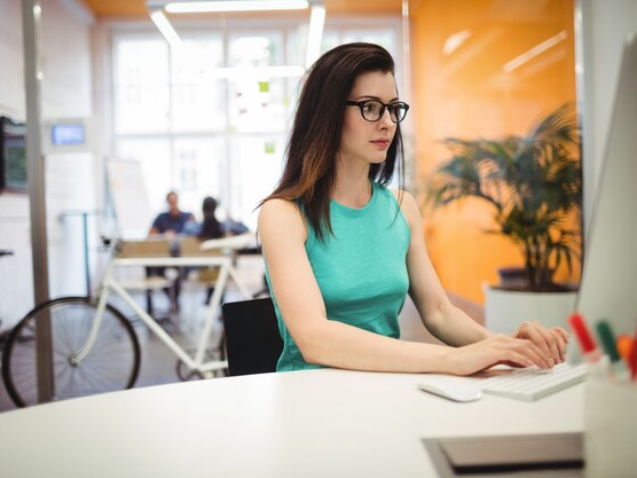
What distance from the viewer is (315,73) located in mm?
1326

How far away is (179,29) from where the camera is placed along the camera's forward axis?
366 cm

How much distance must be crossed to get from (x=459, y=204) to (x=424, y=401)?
408 centimetres

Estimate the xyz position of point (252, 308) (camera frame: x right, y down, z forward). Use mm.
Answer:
(-162, 172, 1433)

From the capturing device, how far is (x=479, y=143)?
12.0ft

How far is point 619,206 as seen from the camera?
0.60 meters

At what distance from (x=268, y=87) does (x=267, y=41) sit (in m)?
0.37

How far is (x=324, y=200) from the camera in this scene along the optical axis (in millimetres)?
1330

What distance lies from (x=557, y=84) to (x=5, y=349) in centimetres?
356

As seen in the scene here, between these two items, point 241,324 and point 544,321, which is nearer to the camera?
point 241,324

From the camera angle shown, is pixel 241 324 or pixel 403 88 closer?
pixel 241 324

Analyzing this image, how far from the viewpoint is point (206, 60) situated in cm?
367

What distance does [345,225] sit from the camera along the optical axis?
4.40ft

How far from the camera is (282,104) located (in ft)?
12.1

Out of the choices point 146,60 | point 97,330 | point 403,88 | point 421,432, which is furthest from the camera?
point 403,88

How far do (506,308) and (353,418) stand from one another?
2808 millimetres

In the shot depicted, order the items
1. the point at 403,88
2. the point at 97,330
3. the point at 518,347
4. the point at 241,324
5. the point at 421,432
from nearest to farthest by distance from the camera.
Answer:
the point at 421,432 < the point at 518,347 < the point at 241,324 < the point at 97,330 < the point at 403,88

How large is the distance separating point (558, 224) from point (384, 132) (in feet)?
8.51

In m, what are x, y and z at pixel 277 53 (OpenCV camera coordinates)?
(-0.27, -1.23, 3.86)

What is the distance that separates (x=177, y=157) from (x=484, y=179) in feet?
6.35

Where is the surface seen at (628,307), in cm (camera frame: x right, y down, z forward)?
(34, 7, 63)

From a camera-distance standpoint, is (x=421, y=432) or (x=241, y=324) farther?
(x=241, y=324)

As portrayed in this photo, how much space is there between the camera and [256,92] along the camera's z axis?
3659 millimetres
